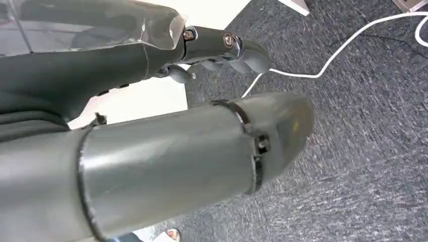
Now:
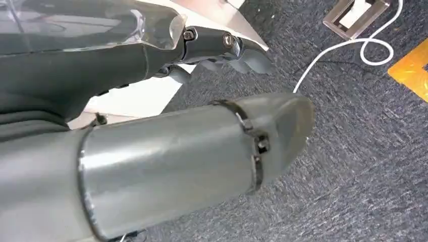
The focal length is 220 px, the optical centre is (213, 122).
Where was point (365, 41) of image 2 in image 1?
[426, 15]
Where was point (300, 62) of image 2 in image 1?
[340, 33]
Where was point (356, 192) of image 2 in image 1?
[364, 181]
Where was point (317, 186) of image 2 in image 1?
[326, 167]
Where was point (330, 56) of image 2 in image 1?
[377, 30]
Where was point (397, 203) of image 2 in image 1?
[406, 200]
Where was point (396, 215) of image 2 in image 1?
[401, 210]
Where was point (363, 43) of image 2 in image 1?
[423, 17]
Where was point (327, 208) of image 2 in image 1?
[331, 190]
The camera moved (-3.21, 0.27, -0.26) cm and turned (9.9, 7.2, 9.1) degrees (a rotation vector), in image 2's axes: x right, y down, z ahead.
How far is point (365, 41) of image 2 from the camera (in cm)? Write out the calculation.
Match in image 1: (426, 15)
Lens distortion: small
With the camera's turn undone = (426, 15) rotated by (-9.9, -7.2, -9.1) degrees = (353, 42)
Parallax in x = 353 - 365 = -12 px
Pixels from centre = 353 - 213 = 140 px
Depth = (focal length * move right - pixels from centre * move ahead) / parallax = (220 * (-3.21) - 140 * (-0.26)) / (-12) = (-706.2 - (-36.4)) / (-12) = -669.8 / (-12) = 55.8 cm
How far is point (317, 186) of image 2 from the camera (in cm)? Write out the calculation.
Match in image 1: (326, 167)
Lens distortion: small
With the camera's turn undone = (326, 167) rotated by (-9.9, -7.2, -9.1) degrees = (306, 188)
Parallax in x = 306 - 317 = -11 px
Pixels from centre = 306 - 213 = 93 px
Depth = (focal length * move right - pixels from centre * move ahead) / parallax = (220 * (-3.21) - 93 * (-0.26)) / (-11) = (-706.2 - (-24.18)) / (-11) = -682.02 / (-11) = 62.0 cm
